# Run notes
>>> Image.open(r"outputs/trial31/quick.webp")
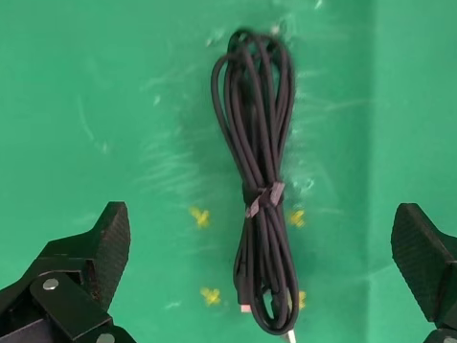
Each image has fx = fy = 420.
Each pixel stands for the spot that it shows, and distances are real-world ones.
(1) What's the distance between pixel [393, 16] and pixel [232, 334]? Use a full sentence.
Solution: A straight line from pixel [393, 16] to pixel [232, 334] would be 22.9 centimeters long.
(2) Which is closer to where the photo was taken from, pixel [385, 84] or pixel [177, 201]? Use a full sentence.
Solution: Looking at pixel [385, 84] and pixel [177, 201], the camera sits closer to pixel [385, 84].
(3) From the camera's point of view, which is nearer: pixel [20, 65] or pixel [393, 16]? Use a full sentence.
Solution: Depth-wise, of pixel [20, 65] and pixel [393, 16], the nearer is pixel [393, 16].
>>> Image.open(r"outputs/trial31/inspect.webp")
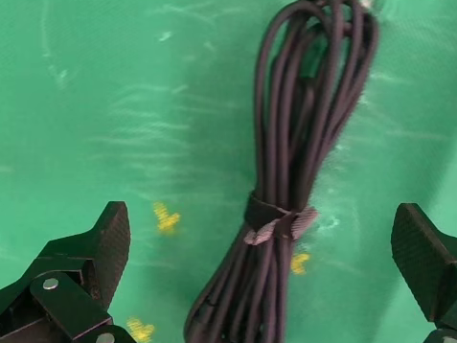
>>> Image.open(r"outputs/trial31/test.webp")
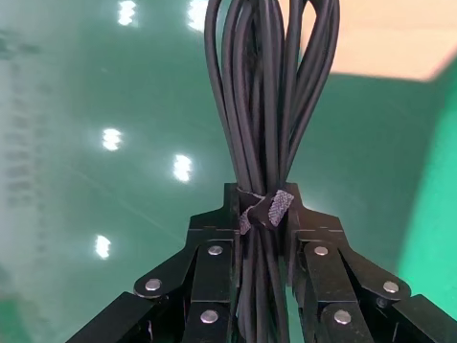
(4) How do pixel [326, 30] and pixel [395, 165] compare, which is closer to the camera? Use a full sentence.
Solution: Looking at pixel [326, 30] and pixel [395, 165], the camera sits closer to pixel [326, 30].
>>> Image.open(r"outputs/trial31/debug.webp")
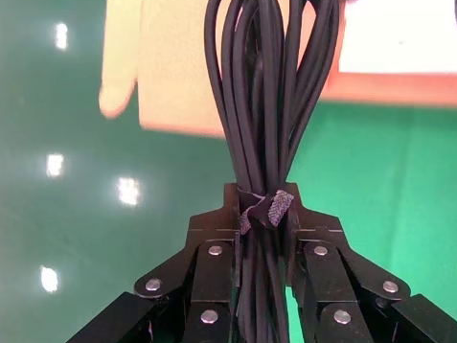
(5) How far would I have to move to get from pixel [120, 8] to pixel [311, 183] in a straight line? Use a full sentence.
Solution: The straight-line distance between pixel [120, 8] and pixel [311, 183] is 25.9 centimeters.
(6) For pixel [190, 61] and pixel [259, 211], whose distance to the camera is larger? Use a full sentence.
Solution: Checking pixel [190, 61] against pixel [259, 211], the farther from the camera turns out to be pixel [190, 61].
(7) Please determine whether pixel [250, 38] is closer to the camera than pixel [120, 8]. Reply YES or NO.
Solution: YES
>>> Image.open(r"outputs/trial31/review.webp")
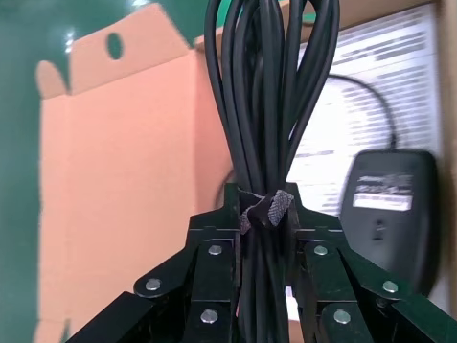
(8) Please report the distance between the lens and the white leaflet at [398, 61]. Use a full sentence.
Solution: The depth of the white leaflet at [398, 61] is 24.9 centimeters.
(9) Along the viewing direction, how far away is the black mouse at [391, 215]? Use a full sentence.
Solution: Measured from the camera, the black mouse at [391, 215] is 22.3 centimeters away.
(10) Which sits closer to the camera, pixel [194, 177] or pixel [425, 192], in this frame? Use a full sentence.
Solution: When pixel [194, 177] and pixel [425, 192] are compared by distance to the camera, the closer is pixel [425, 192].
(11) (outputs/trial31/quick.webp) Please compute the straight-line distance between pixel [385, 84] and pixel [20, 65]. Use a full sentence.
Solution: The estimated distance from pixel [20, 65] to pixel [385, 84] is 22.5 centimeters.
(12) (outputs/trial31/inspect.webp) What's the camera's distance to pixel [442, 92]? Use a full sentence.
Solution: Pixel [442, 92] sits 17.8 centimeters from the camera.
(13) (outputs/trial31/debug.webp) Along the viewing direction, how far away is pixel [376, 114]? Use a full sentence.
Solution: Seen from the camera, pixel [376, 114] lies at a depth of 31.9 centimeters.
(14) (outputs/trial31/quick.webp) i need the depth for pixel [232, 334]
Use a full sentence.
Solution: Pixel [232, 334] appears at a camera distance of 29.3 centimeters.
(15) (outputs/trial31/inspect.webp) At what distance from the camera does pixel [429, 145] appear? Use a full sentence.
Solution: The picture puts pixel [429, 145] at a depth of 18.2 centimeters.
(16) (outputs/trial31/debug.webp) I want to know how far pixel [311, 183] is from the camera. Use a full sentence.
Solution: The distance from the camera to pixel [311, 183] is 35.6 centimeters.
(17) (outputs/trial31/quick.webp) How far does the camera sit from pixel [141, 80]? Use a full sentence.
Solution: From the lens, pixel [141, 80] is about 25.9 centimeters away.
